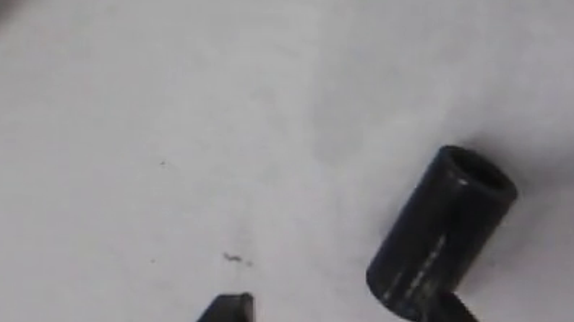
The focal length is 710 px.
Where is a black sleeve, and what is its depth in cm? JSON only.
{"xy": [444, 233], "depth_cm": 13.9}
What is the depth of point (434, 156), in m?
0.14
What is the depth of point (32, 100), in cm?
18.0
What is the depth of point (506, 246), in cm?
15.2
